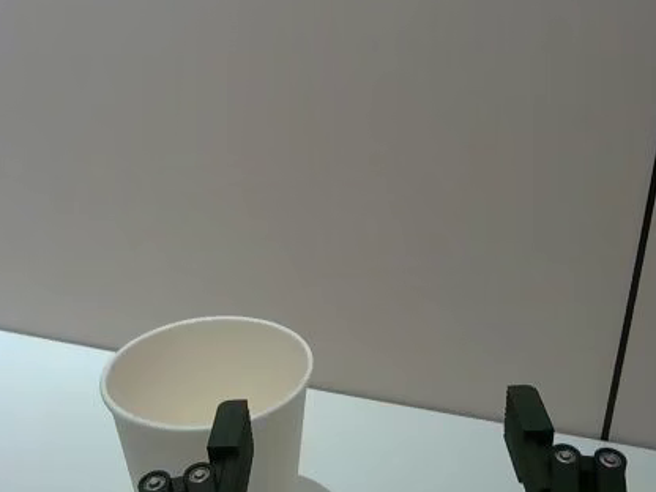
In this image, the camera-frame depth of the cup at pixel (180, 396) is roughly 32.1 cm.
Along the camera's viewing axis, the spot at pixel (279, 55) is 37.1 cm out.
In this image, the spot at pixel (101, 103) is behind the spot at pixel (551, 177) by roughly 8.0 cm.
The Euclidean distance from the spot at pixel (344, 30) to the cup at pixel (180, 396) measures 21.8 cm.
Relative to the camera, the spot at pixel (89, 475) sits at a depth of 38.9 cm.
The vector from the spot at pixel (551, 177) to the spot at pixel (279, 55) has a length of 17.4 cm.
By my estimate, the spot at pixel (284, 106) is 38.3 cm from the camera.
